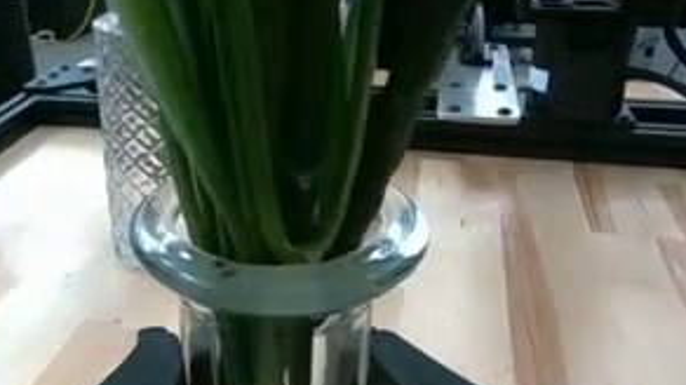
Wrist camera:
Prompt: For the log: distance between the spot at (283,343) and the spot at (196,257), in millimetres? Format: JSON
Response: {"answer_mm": 14}

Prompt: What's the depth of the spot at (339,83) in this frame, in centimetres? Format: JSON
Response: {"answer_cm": 7.4}

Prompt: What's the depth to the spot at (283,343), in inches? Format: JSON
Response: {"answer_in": 3.3}

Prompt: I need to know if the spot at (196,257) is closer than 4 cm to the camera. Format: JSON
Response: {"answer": false}

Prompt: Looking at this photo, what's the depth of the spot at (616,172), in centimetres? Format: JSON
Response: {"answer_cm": 48.5}

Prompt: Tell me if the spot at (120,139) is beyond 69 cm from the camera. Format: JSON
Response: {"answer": false}

